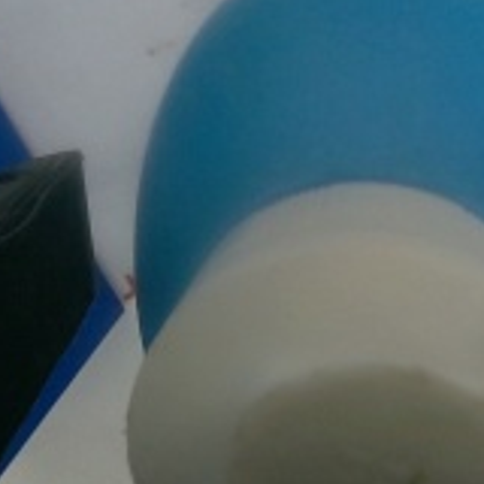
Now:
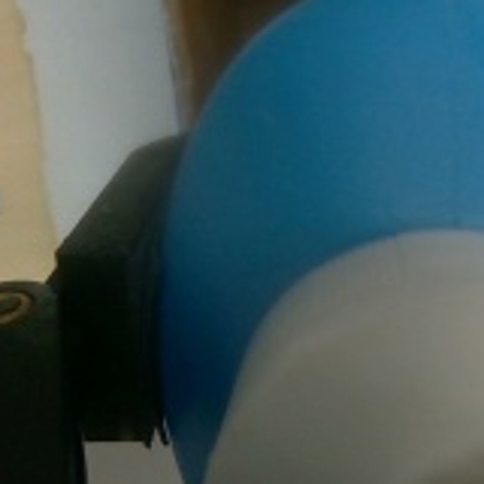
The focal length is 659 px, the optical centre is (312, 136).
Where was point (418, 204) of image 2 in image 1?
moved
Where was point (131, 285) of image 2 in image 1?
on the gripper
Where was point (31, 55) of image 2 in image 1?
out of view
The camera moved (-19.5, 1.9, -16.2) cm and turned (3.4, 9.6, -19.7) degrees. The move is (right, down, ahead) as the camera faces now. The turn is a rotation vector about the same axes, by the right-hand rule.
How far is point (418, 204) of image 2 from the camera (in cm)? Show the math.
Same point in image 1: it moved, so can't triangulate
Depth: about 6.8 cm
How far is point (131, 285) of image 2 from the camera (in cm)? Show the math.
Same point in image 1: it moves with the camera, so can't triangulate
Depth: about 7.4 cm
